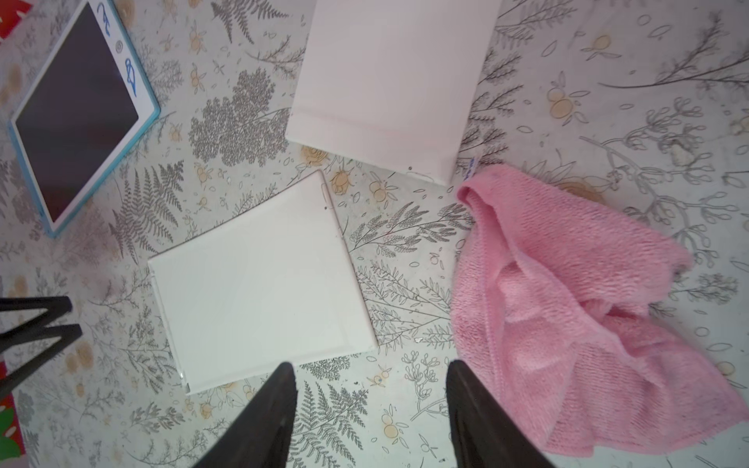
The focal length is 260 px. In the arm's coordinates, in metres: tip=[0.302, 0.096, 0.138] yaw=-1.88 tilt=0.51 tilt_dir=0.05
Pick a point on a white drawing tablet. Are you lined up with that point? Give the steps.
White drawing tablet: pixel (259, 292)
Where the gripper would land: (400, 298)
Error right in the image ≈ -0.133 m
Error up in the image ≈ -0.003 m
Image right, in the arm's axes = (cos(yaw), sin(yaw)) = (cos(-1.88), sin(-1.88)) = (-0.304, -0.953)
Image up, in the arm's axes = (-sin(yaw), cos(yaw)) = (0.953, -0.304)
Move = error right × image right + error up × image up = -0.133 × (-0.304, -0.953) + (-0.003) × (0.953, -0.304) = (0.038, 0.128) m
Goal = tip + move = (0.302, 0.096) + (0.038, 0.128) = (0.340, 0.224) m
Distance to move = √(0.038² + 0.128²) = 0.134 m
Lined up (within 0.02 m)? 0.134 ≥ 0.02, so no
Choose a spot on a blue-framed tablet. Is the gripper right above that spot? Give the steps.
Blue-framed tablet: pixel (77, 114)
Where the gripper would land: (400, 298)
Error right in the image ≈ -0.357 m
Error up in the image ≈ 0.171 m
Image right, in the arm's axes = (cos(yaw), sin(yaw)) = (cos(-1.88), sin(-1.88)) = (-0.304, -0.953)
Image up, in the arm's axes = (-sin(yaw), cos(yaw)) = (0.953, -0.304)
Move = error right × image right + error up × image up = -0.357 × (-0.304, -0.953) + 0.171 × (0.953, -0.304) = (0.271, 0.288) m
Goal = tip + move = (0.302, 0.096) + (0.271, 0.288) = (0.573, 0.384) m
Distance to move = √(0.271² + 0.288²) = 0.395 m
Lined up (within 0.02 m)? 0.395 ≥ 0.02, so no
